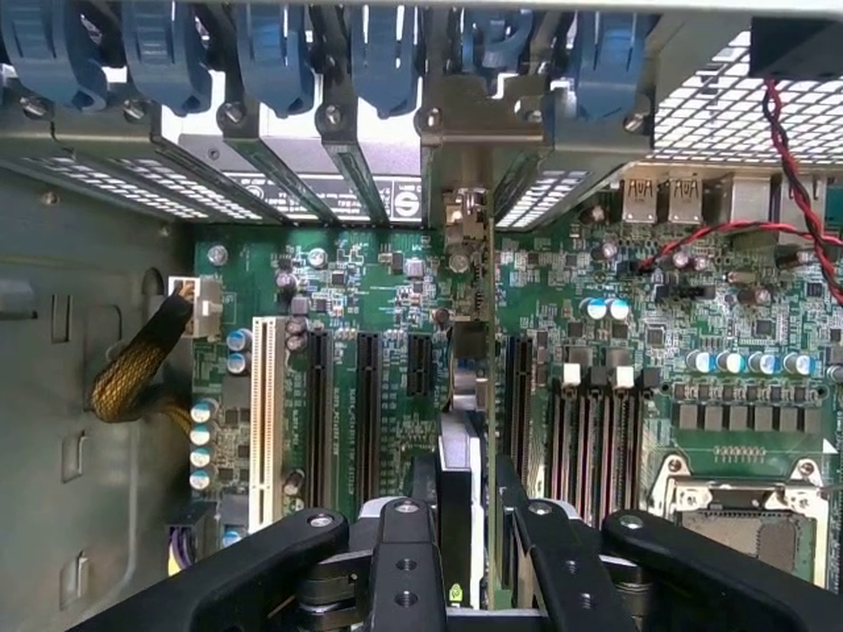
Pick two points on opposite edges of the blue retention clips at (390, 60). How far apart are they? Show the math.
Physical size ≈ 1.1 cm
Opposite edges: (352, 62), (414, 60)
Size in pixels = √((414 − 352)² + (62 − 60)²) = 62 px
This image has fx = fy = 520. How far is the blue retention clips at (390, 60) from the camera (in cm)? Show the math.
Distance = focal length × physical size / size in pixels = 520 × 1.1 / 62 = 9.2 cm
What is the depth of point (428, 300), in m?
0.215
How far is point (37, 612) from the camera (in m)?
0.144
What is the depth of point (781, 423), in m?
0.208
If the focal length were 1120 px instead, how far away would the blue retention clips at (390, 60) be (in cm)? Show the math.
Distance = focal length × physical size / size in pixels = 1120 × 1.1 / 62 = 19.9 cm
